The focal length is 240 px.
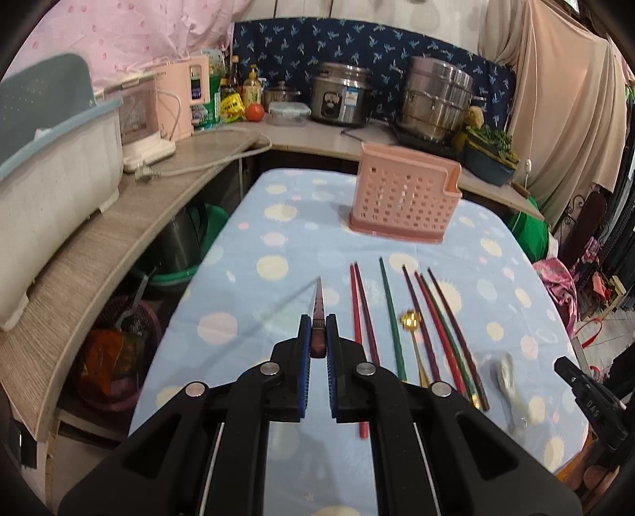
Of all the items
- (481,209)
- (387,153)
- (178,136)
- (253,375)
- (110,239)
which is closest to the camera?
(253,375)

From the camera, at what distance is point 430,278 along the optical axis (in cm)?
35.9

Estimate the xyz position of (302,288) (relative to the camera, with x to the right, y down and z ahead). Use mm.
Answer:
(-21, 42, 323)

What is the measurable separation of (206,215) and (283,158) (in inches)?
11.34

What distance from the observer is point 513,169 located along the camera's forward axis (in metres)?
0.644

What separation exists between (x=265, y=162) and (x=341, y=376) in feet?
2.527

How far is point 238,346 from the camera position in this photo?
0.251 metres

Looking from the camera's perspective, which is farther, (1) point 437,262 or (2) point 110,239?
(1) point 437,262

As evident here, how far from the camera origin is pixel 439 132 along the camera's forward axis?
74.0 cm

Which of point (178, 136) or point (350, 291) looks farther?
point (178, 136)

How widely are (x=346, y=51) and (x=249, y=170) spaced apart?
759mm

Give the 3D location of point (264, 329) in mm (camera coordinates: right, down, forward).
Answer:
(-63, 84, 272)

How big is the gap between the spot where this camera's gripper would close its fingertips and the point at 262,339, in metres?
0.157

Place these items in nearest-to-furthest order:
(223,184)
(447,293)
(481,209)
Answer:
(447,293), (481,209), (223,184)

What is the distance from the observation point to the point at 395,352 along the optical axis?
0.264m

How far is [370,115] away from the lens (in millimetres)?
1091

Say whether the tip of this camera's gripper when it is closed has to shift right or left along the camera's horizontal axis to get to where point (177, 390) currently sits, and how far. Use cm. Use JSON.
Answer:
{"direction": "left", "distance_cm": 14.9}

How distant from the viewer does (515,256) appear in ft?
1.441

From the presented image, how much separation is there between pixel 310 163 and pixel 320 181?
164mm

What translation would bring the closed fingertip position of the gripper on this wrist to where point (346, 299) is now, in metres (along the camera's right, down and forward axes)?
(0.038, 0.020, 0.187)

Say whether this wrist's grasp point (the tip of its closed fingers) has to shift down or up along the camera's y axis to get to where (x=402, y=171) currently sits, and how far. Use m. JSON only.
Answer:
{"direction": "up", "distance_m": 0.166}

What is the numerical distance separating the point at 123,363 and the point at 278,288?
0.371 metres

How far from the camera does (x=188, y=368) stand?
22.1cm

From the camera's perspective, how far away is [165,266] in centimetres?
51.9

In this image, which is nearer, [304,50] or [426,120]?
[426,120]

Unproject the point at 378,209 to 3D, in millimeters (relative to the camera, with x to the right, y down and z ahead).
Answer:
(101, -81, 398)

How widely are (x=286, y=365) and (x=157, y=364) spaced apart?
234mm
